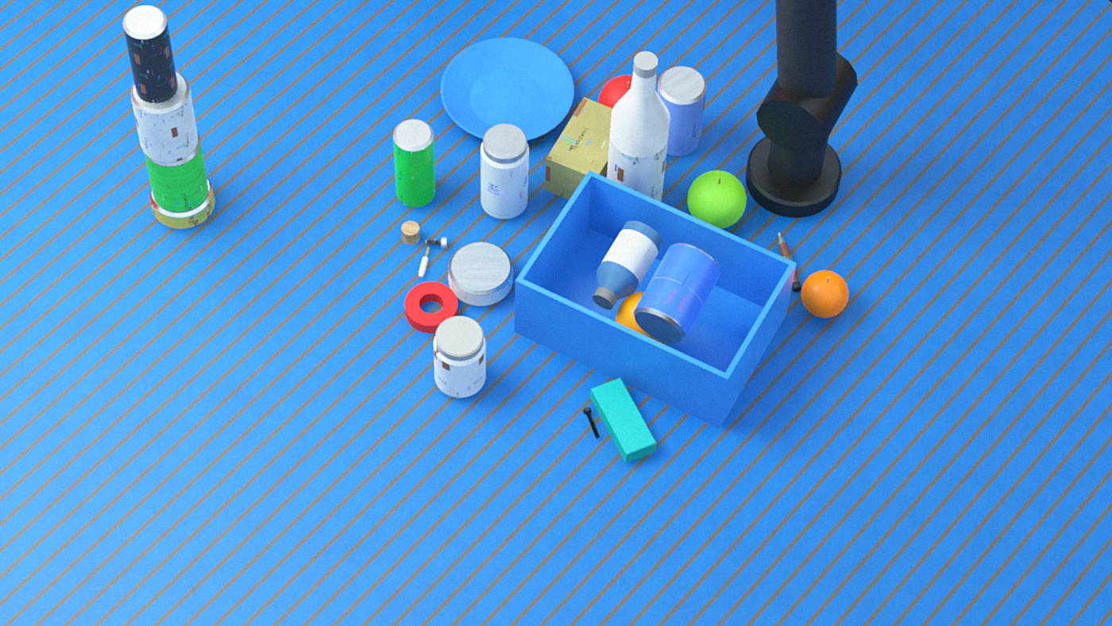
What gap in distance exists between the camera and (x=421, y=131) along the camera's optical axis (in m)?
3.09

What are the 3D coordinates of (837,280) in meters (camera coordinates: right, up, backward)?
(0.368, 0.043, -3.075)

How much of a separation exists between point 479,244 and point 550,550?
44.7 cm

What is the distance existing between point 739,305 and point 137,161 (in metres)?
0.84

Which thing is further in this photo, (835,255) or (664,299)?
(835,255)

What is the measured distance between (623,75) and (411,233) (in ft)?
1.36

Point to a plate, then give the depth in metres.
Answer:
(507,87), 3.300 metres

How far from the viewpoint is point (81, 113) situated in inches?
128.38

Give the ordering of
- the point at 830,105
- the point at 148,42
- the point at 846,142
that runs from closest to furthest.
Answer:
1. the point at 148,42
2. the point at 830,105
3. the point at 846,142

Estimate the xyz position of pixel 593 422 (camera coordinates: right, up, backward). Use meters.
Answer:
(0.048, -0.139, -3.004)

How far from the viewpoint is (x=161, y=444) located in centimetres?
297.6

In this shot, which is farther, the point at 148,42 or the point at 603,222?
the point at 603,222

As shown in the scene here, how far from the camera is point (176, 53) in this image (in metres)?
3.32

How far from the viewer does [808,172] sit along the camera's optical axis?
315.4 centimetres

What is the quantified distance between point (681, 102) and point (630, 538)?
608 mm

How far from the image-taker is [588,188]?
10.130 ft

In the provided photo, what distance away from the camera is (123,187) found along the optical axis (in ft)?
10.48

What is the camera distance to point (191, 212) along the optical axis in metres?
3.13

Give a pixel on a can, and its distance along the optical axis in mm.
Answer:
(167, 125), 2968 mm
